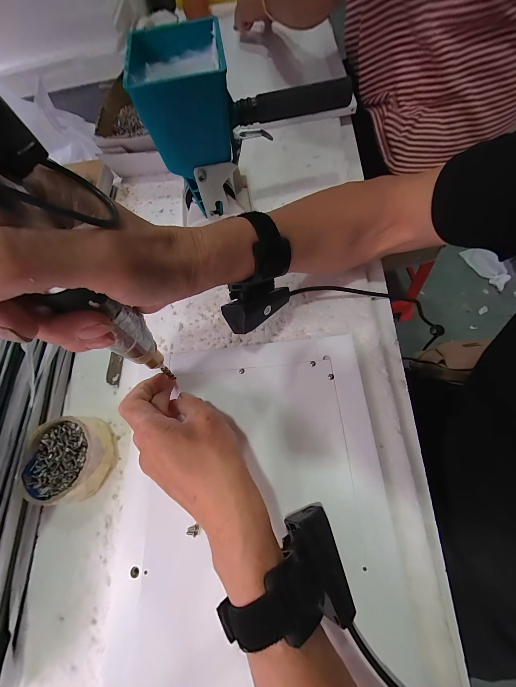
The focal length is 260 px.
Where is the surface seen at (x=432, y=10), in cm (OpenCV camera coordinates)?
(27.0, -51.7, 40.1)

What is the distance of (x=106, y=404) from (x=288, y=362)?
23.5 cm

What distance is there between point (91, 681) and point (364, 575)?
0.256 meters

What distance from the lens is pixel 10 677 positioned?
0.771 feet

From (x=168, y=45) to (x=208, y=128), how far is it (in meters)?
0.108

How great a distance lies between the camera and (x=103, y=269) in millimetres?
107

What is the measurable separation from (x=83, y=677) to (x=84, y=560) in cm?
8.5

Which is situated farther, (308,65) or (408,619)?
(308,65)

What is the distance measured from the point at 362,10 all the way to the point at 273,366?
24.85 inches

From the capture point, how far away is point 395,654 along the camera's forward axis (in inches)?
7.77

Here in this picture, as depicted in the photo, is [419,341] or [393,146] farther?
[419,341]

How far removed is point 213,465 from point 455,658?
0.239 meters

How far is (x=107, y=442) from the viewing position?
0.945 ft

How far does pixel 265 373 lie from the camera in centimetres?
29.2

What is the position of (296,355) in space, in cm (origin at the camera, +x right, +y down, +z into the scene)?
(4.4, 1.4, 29.5)

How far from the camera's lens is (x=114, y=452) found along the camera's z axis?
0.957ft

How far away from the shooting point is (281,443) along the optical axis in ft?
0.863

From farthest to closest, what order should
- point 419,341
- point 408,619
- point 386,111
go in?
point 419,341, point 386,111, point 408,619

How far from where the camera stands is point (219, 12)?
72.4 cm

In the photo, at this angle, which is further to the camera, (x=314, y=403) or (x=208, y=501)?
(x=314, y=403)

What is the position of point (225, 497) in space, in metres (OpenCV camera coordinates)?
(-0.023, 0.108, 0.181)

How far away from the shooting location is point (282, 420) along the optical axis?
0.271 metres

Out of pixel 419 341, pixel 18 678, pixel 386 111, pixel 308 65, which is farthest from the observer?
pixel 419 341
